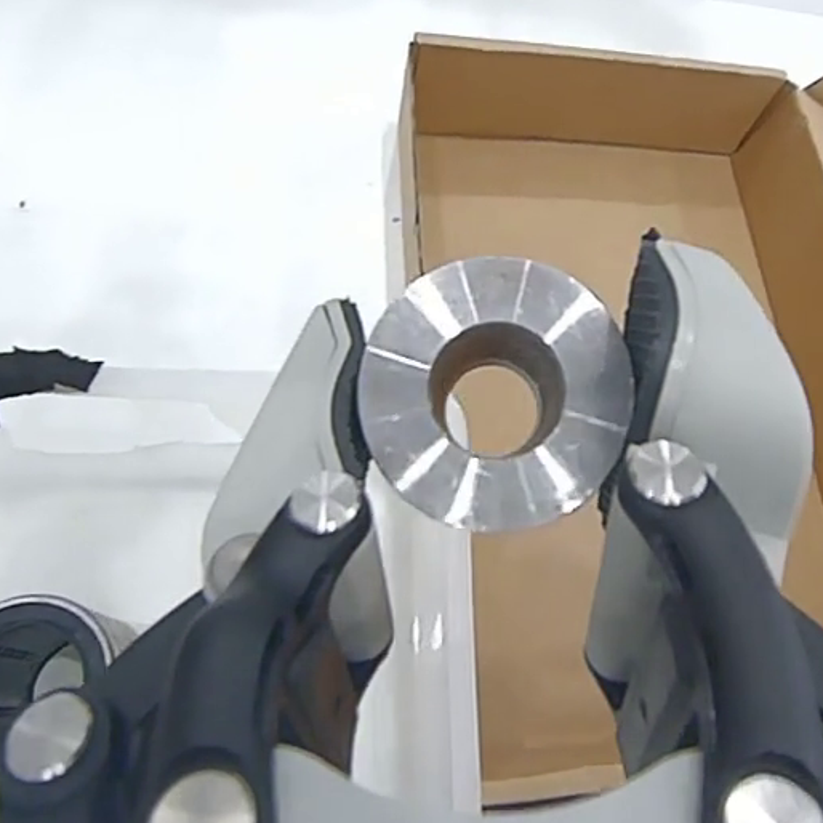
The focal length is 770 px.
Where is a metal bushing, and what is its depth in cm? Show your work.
Position in the image: (524, 316)
Endpoints: (495, 256), (495, 530)
Apparent size = 530 − 256 = 274 px
True size ≈ 4.0 cm
Distance from the camera = focal length × true size ÷ apparent size = 770 × 4.0 ÷ 274 = 11.2 cm
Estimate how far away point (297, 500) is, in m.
0.089
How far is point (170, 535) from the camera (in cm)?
30.9
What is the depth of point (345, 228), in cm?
39.1
